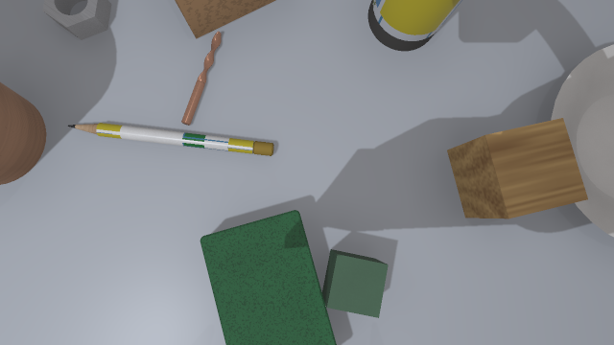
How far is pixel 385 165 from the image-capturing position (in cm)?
24.5

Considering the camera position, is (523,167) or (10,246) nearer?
(523,167)

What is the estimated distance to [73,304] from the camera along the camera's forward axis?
22.2cm

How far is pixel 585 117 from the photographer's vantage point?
25.4 centimetres

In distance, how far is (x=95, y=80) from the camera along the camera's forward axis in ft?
0.784

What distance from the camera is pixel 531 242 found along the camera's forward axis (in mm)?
245

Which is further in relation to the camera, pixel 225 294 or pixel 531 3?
pixel 531 3

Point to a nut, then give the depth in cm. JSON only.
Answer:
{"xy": [81, 22], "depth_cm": 22.6}

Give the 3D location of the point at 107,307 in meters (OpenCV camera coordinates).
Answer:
(-0.124, 0.084, 0.223)

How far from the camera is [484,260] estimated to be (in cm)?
24.1

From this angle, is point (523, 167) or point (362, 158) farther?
point (362, 158)

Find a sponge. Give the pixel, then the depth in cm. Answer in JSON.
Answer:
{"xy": [267, 284], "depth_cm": 20.7}

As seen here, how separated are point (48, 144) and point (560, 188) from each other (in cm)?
31.2

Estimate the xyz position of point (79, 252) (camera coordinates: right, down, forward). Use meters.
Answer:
(-0.144, 0.050, 0.226)

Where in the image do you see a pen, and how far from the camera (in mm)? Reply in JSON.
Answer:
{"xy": [177, 138], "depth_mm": 229}

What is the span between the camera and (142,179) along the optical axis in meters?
0.233

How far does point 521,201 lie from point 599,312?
0.393ft

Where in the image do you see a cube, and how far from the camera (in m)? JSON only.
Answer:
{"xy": [354, 283], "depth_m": 0.205}

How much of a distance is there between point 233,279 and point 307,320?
4.9 centimetres

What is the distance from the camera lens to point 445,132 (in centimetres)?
25.0

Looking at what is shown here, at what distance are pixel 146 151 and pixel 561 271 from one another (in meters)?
0.291

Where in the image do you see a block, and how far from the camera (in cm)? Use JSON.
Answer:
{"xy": [517, 172], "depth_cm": 20.0}
